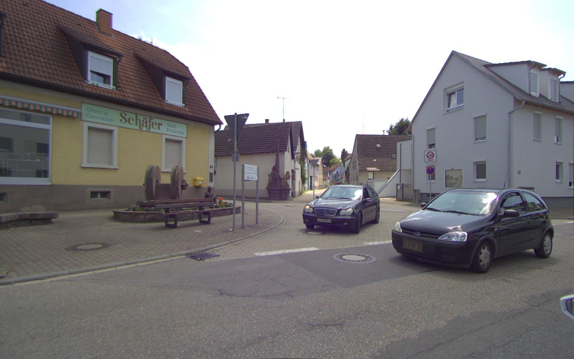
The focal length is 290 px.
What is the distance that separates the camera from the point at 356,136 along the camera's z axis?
48.3m

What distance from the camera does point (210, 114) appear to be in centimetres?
1723

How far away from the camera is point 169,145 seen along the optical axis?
15559mm

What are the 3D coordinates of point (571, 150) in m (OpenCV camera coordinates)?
(20.78, -2.18, 21.67)

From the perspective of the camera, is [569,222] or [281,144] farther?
[281,144]

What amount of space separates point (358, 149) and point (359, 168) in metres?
4.31

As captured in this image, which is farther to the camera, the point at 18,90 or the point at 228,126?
the point at 18,90

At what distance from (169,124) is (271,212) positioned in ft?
24.1

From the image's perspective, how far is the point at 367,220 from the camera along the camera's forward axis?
37.3ft

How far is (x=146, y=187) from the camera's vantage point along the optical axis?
10553mm

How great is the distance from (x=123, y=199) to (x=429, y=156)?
67.4 feet

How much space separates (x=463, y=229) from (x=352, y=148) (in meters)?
46.1

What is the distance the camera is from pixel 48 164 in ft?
37.4

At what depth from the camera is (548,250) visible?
643 cm

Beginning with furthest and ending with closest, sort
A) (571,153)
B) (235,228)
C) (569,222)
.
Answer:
1. (571,153)
2. (569,222)
3. (235,228)

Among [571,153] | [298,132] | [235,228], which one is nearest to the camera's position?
[235,228]

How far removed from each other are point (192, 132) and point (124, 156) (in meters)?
3.93

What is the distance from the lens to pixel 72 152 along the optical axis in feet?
39.4

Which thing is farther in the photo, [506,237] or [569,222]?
[569,222]

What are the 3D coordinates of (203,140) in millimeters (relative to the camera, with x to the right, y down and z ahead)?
(-4980, -2320, 17108)

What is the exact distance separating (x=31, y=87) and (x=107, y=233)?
26.1ft

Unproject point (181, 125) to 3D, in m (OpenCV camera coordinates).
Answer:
(-5.83, -2.94, 15.98)

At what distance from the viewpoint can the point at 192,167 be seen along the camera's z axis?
1651cm
